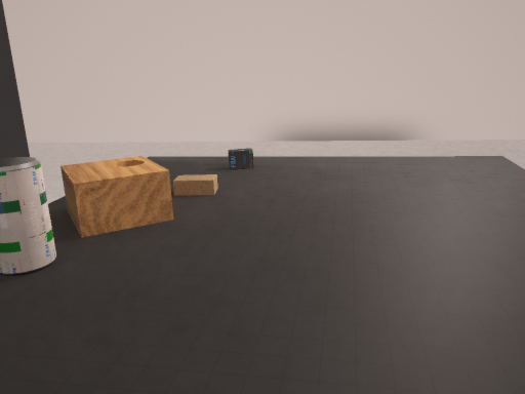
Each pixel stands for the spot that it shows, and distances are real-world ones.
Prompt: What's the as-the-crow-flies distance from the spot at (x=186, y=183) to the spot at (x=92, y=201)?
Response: Approx. 20.7 centimeters.

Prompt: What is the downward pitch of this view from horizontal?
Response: Approx. 16 deg.

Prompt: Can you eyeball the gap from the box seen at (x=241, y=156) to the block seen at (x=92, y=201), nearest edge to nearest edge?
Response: Approx. 24.0 centimeters.

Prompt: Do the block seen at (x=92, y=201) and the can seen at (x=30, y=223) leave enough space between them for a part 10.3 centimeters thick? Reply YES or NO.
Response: NO.

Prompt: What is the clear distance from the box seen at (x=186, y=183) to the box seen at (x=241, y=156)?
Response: Approx. 15.6 centimeters.

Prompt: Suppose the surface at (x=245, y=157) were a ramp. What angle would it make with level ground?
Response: Approx. 90 deg.

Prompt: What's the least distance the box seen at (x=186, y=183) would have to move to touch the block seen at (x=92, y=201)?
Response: Approx. 4.4 centimeters.

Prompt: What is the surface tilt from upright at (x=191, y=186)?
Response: Approx. 2 deg.

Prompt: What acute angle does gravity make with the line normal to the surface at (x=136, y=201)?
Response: Approx. 90 deg.

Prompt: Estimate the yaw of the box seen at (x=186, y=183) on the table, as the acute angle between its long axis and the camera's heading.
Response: Approx. 86 deg.

